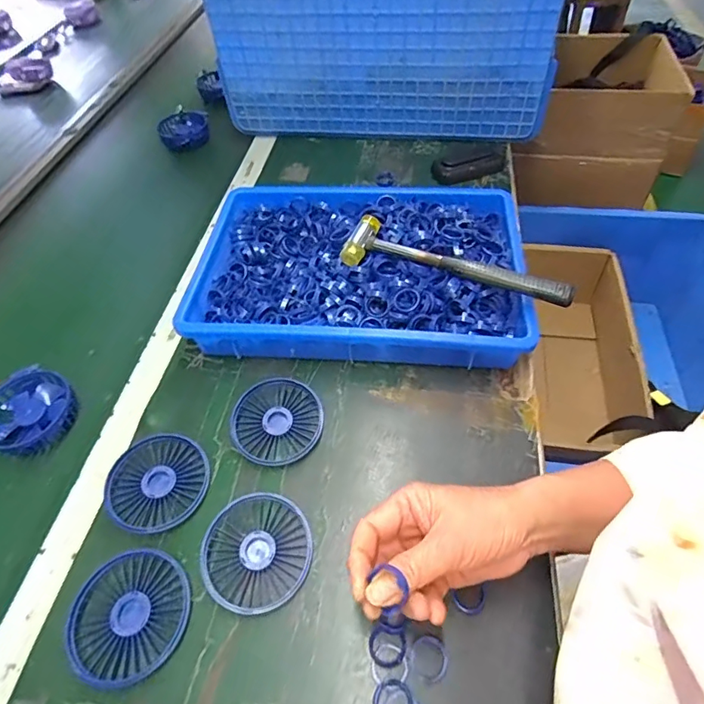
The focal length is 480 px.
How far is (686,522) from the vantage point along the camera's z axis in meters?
0.26

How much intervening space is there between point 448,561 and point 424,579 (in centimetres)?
1.9

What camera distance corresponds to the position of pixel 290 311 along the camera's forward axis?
521 mm

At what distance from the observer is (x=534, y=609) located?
1.271 feet

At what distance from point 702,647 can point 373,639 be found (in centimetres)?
23.3

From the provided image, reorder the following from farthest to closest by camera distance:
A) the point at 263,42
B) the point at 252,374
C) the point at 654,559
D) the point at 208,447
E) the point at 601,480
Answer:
the point at 263,42, the point at 252,374, the point at 208,447, the point at 601,480, the point at 654,559

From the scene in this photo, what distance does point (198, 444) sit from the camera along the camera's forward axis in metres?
0.47

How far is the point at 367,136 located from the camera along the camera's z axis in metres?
0.76

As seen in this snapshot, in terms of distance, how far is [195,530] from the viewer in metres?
0.44

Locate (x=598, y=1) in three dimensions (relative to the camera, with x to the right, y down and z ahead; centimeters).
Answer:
(94.6, -134.7, 168.4)

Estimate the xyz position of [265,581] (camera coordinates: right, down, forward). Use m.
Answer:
(-0.069, 0.183, 0.405)

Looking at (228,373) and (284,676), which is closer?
(284,676)

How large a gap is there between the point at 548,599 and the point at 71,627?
0.37m

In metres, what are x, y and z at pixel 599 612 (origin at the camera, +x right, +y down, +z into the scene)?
(0.136, 0.142, 0.273)

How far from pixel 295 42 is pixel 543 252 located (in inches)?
23.05

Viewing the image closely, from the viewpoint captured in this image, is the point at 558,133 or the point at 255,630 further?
the point at 558,133

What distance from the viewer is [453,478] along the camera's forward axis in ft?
1.48

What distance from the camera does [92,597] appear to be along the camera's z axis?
39.8 cm

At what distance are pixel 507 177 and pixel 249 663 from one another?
66.6 centimetres

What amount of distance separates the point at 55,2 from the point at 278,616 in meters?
1.90

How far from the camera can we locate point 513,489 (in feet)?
1.15

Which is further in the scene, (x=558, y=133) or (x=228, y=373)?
(x=558, y=133)

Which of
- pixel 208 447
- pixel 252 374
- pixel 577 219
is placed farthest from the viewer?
pixel 577 219
